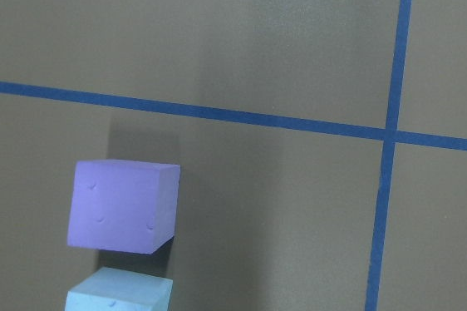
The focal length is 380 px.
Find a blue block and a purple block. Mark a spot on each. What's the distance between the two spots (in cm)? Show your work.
Blue block: at (113, 297), depth: about 27.3 cm
Purple block: at (125, 199), depth: about 27.3 cm
Offset across the image: about 7.0 cm
Depth offset = 27.3 - 27.3 = 0.0 cm
Distance = sqrt(offset across the image^2 + depth offset^2) = sqrt(7.0^2 + 0.0^2) = 7.0 cm
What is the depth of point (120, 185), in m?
0.274
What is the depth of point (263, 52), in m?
0.339
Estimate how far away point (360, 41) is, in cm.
33.7
